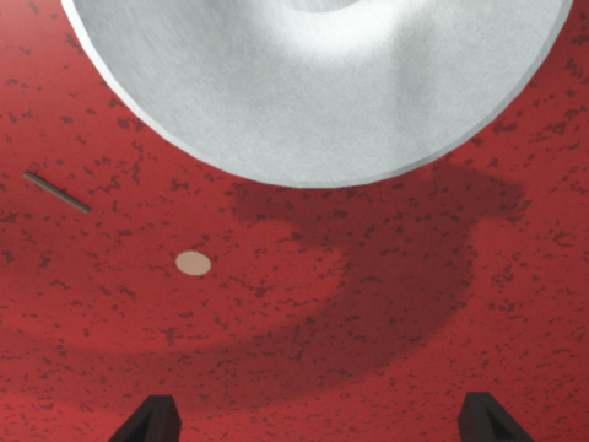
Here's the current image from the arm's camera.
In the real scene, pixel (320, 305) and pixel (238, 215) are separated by 9.2 cm, point to point.
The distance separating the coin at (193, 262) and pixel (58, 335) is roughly 12.6 cm.
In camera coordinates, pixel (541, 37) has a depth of 16.6 cm.
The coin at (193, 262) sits 32.1 cm from the camera.
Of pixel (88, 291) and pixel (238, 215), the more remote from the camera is pixel (88, 291).
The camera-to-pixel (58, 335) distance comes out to 37.6 cm.
